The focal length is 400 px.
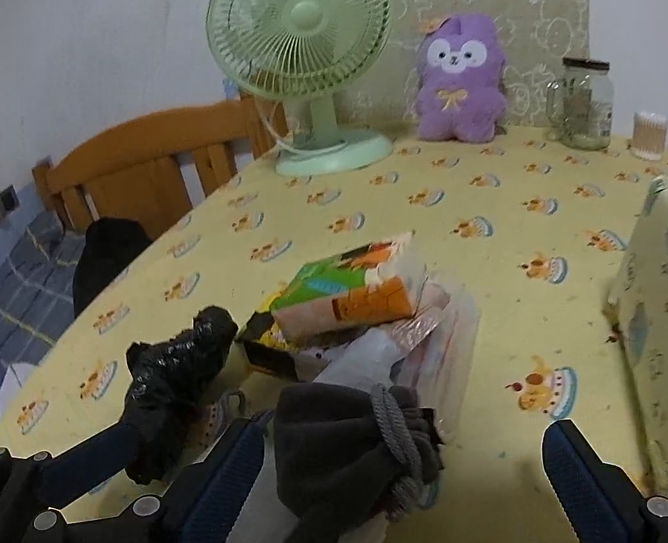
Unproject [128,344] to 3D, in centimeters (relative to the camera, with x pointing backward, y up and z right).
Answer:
(-29.0, -5.3, -17.1)

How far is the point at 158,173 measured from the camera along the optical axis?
2.906 ft

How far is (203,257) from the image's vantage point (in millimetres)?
382

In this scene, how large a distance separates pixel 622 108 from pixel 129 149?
3.488 feet

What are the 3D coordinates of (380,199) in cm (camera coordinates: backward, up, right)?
(-41.4, 7.7, 4.8)

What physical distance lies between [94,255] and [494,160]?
79.2 centimetres

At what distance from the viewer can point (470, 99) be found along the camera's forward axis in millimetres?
515

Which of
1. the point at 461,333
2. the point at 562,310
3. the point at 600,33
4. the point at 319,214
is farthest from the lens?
the point at 600,33

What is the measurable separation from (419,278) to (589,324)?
120 millimetres

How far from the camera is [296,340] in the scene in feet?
0.66

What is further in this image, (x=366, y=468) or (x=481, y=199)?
(x=481, y=199)

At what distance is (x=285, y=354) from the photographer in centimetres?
21.0

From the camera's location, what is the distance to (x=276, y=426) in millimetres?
132

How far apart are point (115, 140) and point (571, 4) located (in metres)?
1.03

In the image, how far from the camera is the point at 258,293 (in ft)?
1.01

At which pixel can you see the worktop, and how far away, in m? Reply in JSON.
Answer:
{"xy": [534, 210], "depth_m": 0.342}

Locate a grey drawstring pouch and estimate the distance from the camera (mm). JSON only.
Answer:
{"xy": [355, 454], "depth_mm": 117}

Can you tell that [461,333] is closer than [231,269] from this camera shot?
Yes

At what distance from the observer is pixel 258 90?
43.5cm
